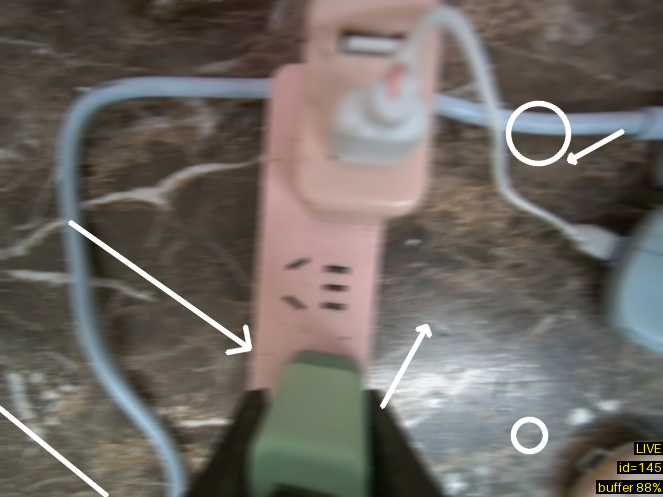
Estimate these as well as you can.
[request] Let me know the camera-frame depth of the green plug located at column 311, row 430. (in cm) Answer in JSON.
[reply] {"answer_cm": 6.2}
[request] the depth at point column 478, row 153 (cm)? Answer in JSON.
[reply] {"answer_cm": 12.5}
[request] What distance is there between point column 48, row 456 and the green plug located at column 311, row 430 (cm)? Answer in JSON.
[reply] {"answer_cm": 17.8}
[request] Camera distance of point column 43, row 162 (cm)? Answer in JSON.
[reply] {"answer_cm": 12.5}
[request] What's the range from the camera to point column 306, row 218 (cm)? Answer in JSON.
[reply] {"answer_cm": 9.9}
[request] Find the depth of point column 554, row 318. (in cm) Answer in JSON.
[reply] {"answer_cm": 13.0}
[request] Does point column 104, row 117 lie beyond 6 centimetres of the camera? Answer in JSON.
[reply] {"answer": true}
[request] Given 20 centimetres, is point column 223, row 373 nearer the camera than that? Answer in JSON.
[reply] {"answer": true}
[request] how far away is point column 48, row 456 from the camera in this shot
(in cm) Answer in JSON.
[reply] {"answer_cm": 13.7}
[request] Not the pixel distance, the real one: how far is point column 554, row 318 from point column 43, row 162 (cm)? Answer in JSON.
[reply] {"answer_cm": 24.8}
